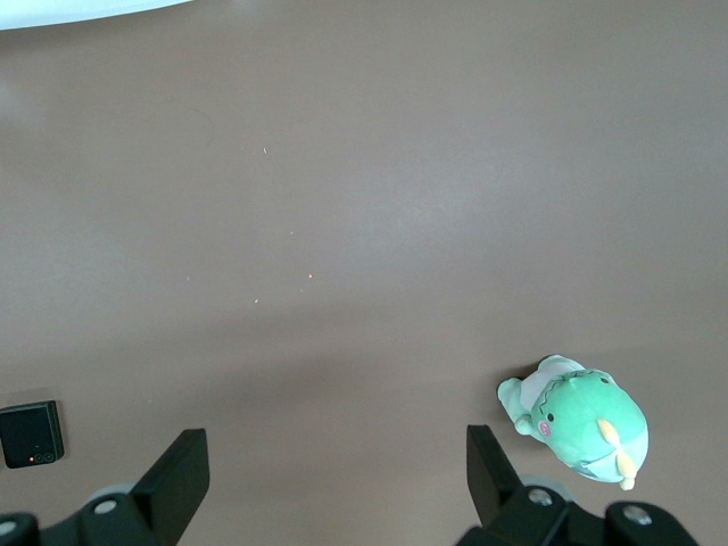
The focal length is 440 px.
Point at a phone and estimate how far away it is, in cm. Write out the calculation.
Position in the image: (31, 433)
Opposite edges: (26, 404), (35, 466)
Size in the image = √((35 − 26)² + (466 − 404)²) = 63 px
Physical size ≈ 8.9 cm
Distance from the camera = focal length × physical size / size in the image = 440 × 8.9 / 63 = 62.2 cm
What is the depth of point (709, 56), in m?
0.57
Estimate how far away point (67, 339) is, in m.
0.60
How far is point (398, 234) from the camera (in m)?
0.59
